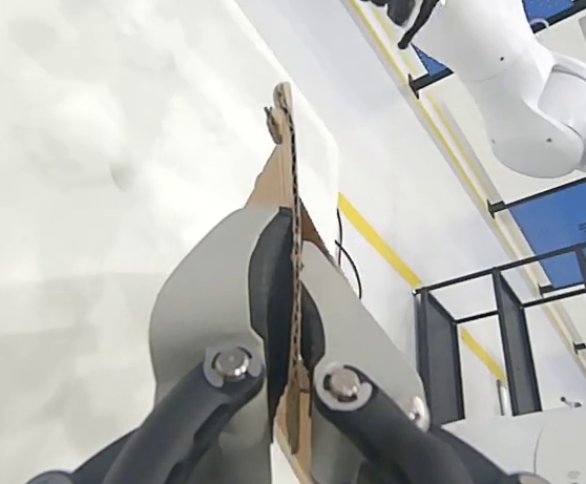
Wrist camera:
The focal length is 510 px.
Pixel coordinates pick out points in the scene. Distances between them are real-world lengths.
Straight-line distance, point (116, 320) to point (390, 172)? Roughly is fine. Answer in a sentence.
The distance of point (116, 320) from point (390, 172) is about 239cm.

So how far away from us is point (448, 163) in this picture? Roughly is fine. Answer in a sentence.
Point (448, 163) sits 352cm from the camera.

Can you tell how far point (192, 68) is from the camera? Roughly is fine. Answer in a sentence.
In camera coordinates, point (192, 68) has a depth of 50cm.

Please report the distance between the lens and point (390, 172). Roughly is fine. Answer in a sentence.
Point (390, 172) has a depth from the camera of 261cm.

